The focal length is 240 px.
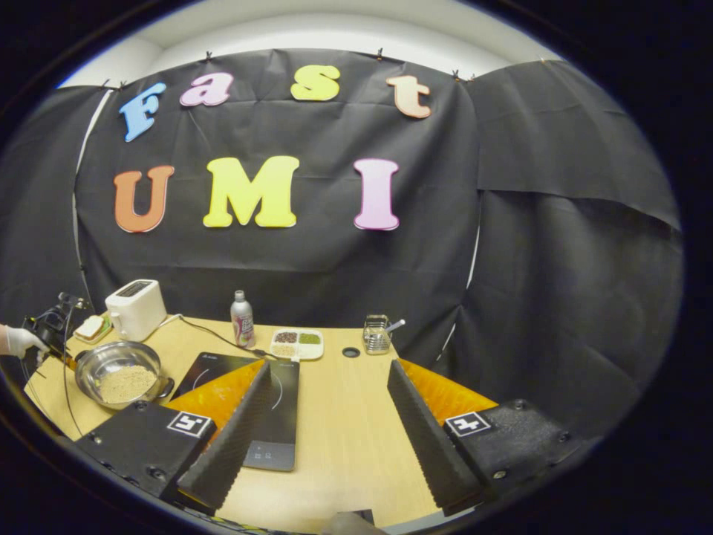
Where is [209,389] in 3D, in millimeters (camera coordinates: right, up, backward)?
(-73, -71, -90)

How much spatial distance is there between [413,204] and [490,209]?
313mm

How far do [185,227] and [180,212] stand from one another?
6.9cm

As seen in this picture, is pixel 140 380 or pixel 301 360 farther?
pixel 301 360

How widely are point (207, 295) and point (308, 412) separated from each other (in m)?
0.65

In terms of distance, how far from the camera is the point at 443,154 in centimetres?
80.4

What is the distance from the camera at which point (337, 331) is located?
80.8 centimetres

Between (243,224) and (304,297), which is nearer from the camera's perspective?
(243,224)

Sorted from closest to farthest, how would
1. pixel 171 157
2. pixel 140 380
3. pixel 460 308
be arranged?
pixel 140 380 < pixel 171 157 < pixel 460 308

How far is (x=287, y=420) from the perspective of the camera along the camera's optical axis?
35.9 cm

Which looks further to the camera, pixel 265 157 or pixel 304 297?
pixel 304 297

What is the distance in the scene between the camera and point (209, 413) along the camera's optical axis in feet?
0.23

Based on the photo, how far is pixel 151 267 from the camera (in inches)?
27.90

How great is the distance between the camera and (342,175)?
2.576 ft

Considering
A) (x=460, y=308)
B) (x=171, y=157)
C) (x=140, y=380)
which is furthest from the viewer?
(x=460, y=308)

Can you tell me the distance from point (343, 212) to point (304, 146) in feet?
1.02

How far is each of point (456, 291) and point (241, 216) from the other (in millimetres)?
914

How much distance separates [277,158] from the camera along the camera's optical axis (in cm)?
72.8

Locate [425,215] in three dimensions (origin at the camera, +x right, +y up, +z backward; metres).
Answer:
(0.264, 0.224, -0.865)

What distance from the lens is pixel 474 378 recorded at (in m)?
0.82

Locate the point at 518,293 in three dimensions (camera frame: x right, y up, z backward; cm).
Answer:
(55.7, -9.5, -66.9)

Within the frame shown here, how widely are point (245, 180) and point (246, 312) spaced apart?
512 mm

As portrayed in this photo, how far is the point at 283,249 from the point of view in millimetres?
816
